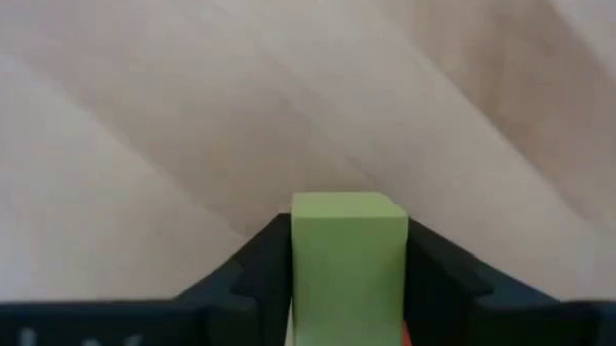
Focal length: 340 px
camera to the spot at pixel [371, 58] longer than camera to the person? I can't spot any person.
At which pixel can you see the lime block, and how far away, in centimeters? [349, 252], 8.5cm
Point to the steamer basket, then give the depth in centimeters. No steamer basket in view, so I can't say.
quick check: the spot at pixel [244, 119] or the spot at pixel [236, 317] closer to cam? Tell me briefly. Pretty sure it's the spot at pixel [236, 317].
